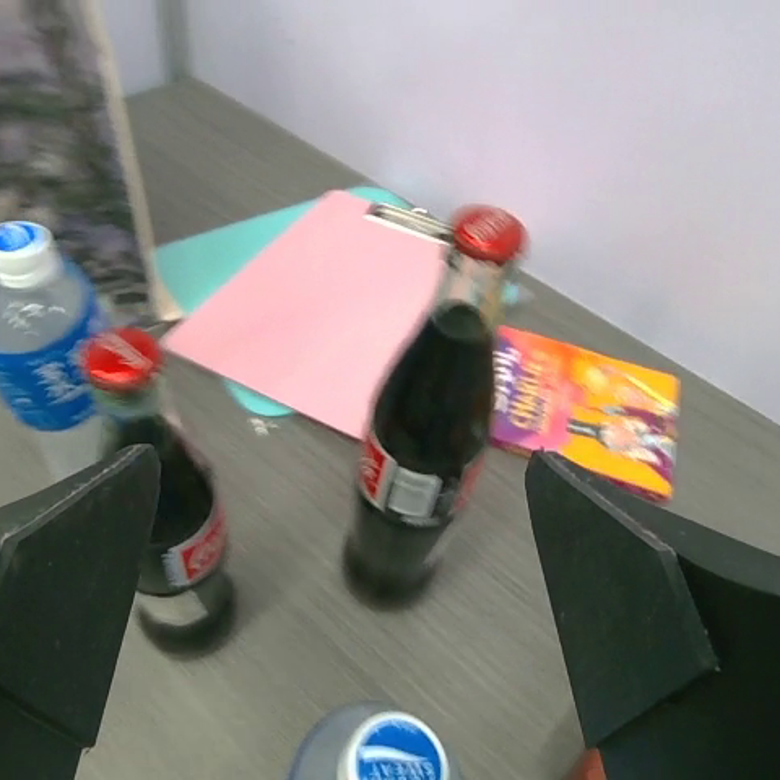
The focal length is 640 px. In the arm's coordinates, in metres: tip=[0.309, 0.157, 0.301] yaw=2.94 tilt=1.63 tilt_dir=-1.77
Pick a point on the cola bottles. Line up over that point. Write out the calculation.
Cola bottles: at (429, 431)
Spot straight below the gripper: (295, 766)
Error right in the image ≈ 0.045 m
Error up in the image ≈ 0.088 m
Image right, in the arm's axes = (cos(yaw), sin(yaw)) = (cos(2.94), sin(2.94)) = (-0.980, 0.200)
Image up, in the arm's axes = (-sin(yaw), cos(yaw)) = (-0.200, -0.980)
Move = error right × image right + error up × image up = 0.045 × (-0.980, 0.200) + 0.088 × (-0.200, -0.980) = (-0.062, -0.077) m
New position = tip + move = (0.309, 0.157) + (-0.062, -0.077) = (0.247, 0.080) m
Distance to move = √((-0.062)² + (-0.077)²) = 0.099 m
Lined up to begin with (within 0.02 m)? 0.099 ≥ 0.02, so no
